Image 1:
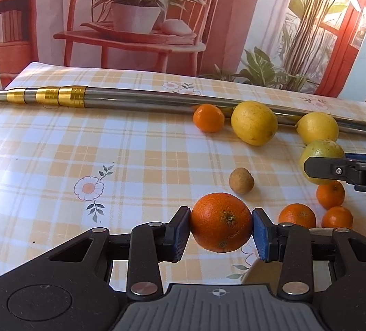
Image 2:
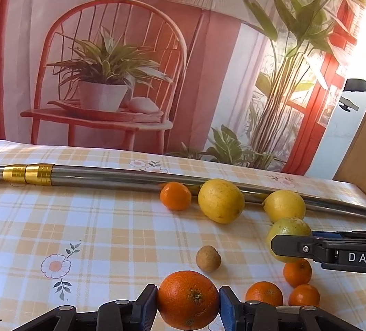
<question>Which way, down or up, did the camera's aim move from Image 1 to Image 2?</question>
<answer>up</answer>
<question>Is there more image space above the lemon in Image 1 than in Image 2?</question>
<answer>no</answer>
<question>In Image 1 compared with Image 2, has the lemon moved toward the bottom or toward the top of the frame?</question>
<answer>toward the top</answer>
